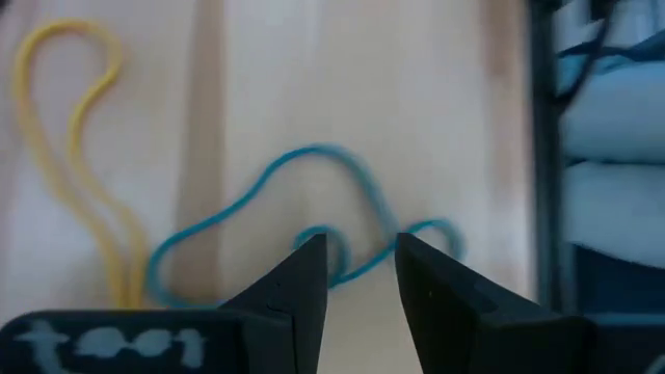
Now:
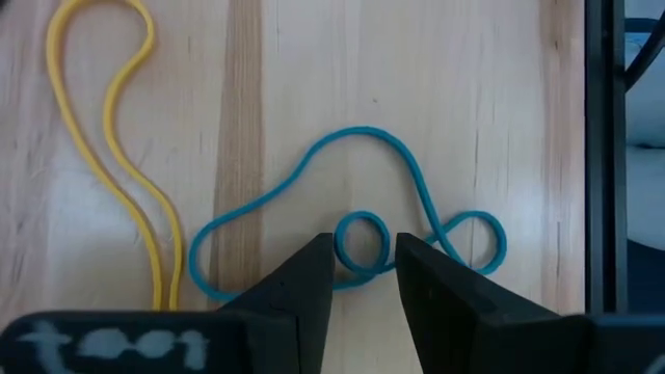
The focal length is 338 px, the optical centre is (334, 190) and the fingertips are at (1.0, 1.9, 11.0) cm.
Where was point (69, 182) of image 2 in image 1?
[33, 197]
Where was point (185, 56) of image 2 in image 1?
[148, 81]
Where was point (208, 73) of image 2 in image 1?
[171, 97]
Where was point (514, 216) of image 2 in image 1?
[465, 223]
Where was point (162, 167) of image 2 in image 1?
[126, 185]
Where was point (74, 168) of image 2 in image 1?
[36, 186]
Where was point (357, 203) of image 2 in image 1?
[314, 215]
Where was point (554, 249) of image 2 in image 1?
[505, 253]
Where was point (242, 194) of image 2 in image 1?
[203, 209]
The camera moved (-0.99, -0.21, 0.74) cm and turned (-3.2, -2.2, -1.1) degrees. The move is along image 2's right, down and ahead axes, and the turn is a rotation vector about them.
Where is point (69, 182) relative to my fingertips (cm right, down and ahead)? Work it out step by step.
In image 1: (33, 197)
Lens distortion: small
With the camera's turn undone = (33, 197) rotated by (3.2, 2.2, 1.1) degrees = (55, 173)
Parallax in x = 55 - 69 = -14 px
Pixels from centre = 55 - 334 = -279 px
Depth = (focal length · move right - pixels from centre · move ahead) / parallax = (338 · (-0.99) - (-279) · 0.74) / (-14) = (-334.62 - (-206.46)) / (-14) = -128.16 / (-14) = 9.2 cm
Right of the camera = (x - centre x) · depth / focal length = (69 - 334) · 9.2 / 338 = -7.2 cm
Down from the camera = (y - centre y) · depth / focal length = (182 - 190) · 9.2 / 338 = -0.2 cm
Offset = (right, down, depth) - fingertips = (-7.2, -0.2, 9.2) - (1.0, 1.9, 11.0) = (-8.2, -2.1, -1.8) cm
Would closing now pinch that exact spot? no
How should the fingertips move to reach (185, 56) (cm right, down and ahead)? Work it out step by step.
In image 1: (148, 81)
Lens distortion: small
With the camera's turn undone = (148, 81) rotated by (3.2, 2.2, 1.1) degrees = (163, 59)
Parallax in x = 163 - 185 = -22 px
Pixels from centre = 163 - 334 = -171 px
Depth = (focal length · move right - pixels from centre · move ahead) / parallax = (338 · (-0.99) - (-171) · 0.74) / (-22) = (-334.62 - (-126.54)) / (-22) = -208.08 / (-22) = 9.5 cm
Right of the camera = (x - centre x) · depth / focal length = (185 - 334) · 9.5 / 338 = -4.2 cm
Down from the camera = (y - centre y) · depth / focal length = (56 - 190) · 9.5 / 338 = -3.8 cm
Offset = (right, down, depth) - fingertips = (-4.2, -3.8, 9.5) - (1.0, 1.9, 11.0) = (-5.2, -5.7, -1.5) cm
Would closing now pinch that exact spot? no
